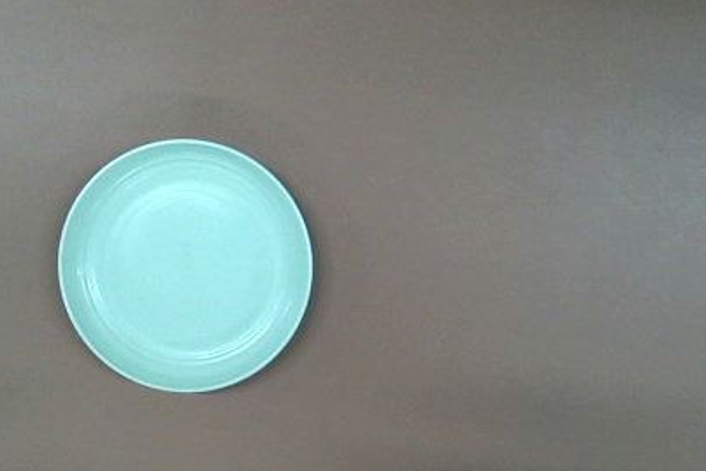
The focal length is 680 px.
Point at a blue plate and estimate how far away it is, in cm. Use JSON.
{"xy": [185, 250], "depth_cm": 54.7}
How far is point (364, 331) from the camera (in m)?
0.556
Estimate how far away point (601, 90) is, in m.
0.530
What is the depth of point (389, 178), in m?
0.543
